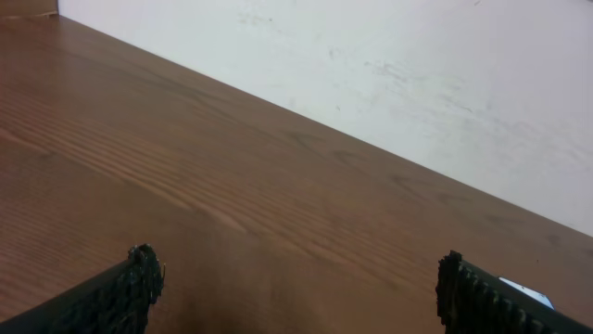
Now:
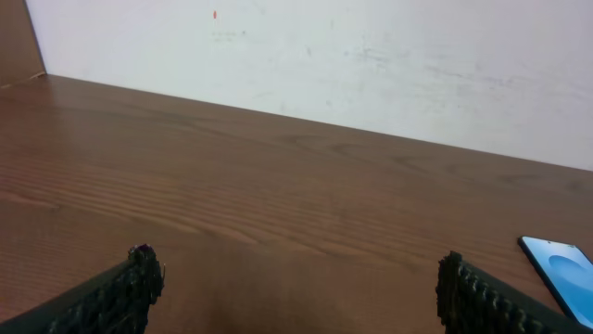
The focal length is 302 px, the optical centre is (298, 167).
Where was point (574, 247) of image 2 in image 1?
[545, 297]
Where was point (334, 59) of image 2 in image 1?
[354, 67]
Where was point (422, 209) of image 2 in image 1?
[411, 231]
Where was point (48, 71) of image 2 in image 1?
[61, 13]
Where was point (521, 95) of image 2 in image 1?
[522, 141]
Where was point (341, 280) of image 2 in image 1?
[323, 285]
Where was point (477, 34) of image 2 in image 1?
[495, 75]
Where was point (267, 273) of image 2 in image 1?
[252, 264]
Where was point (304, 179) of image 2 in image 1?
[302, 178]
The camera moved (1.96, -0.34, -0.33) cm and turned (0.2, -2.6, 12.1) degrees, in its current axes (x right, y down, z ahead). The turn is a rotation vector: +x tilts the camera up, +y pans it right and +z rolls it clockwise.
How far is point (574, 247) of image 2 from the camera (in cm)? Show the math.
In image 1: (545, 297)
Lens distortion: small
With the camera's turn undone = (545, 297) rotated by (-0.2, 2.6, -12.1) degrees = (592, 245)
Disparity in x = 592 − 574 = 18 px
Pixels from centre = 592 − 298 = 294 px
Depth = (focal length × move right − pixels from centre × move ahead) / disparity = (302 × 1.96 − 294 × (-0.33)) / 18 = (591.92 − (-97.02)) / 18 = 688.94 / 18 = 38.3 cm
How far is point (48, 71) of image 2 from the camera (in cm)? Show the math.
In image 1: (61, 13)
Lens distortion: small
With the camera's turn undone = (61, 13) rotated by (-0.2, 2.6, -12.1) degrees = (57, 69)
Disparity in x = 57 − 48 = 9 px, too small to triangulate
Depth ≈ 58.4 cm
